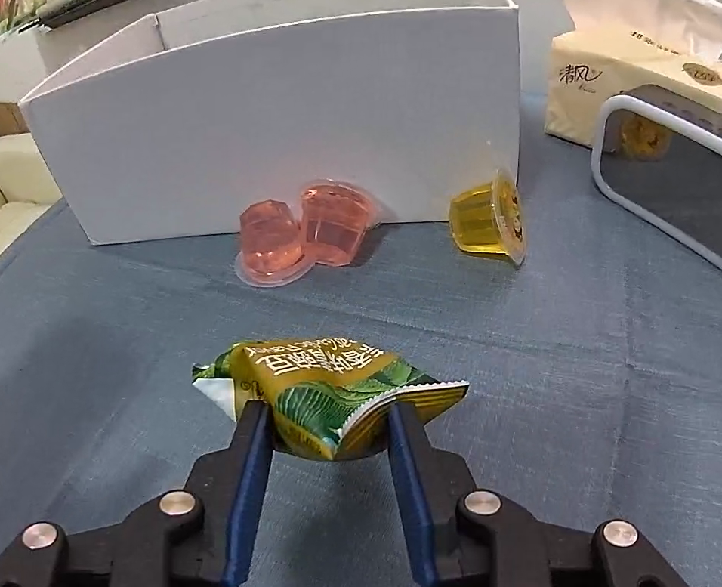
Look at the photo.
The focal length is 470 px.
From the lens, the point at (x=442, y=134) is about 22 cm away.
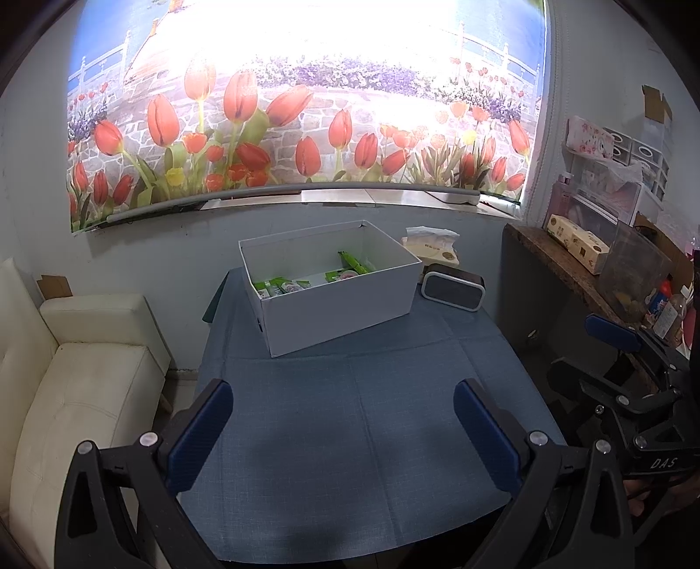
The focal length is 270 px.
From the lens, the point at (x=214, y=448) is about 29 cm away.
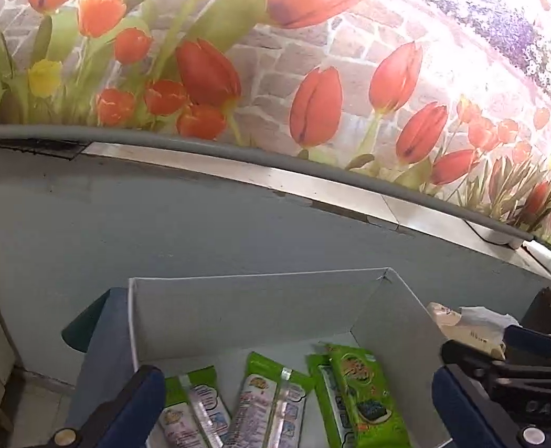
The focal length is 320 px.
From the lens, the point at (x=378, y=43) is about 32 cm away.
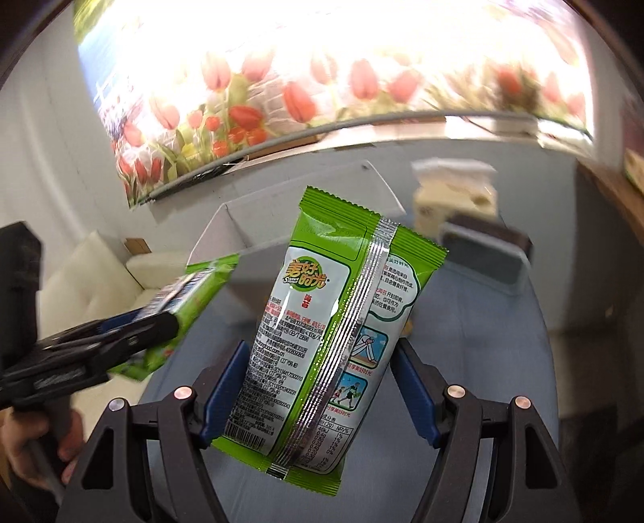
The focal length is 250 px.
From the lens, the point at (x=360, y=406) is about 10 cm away.
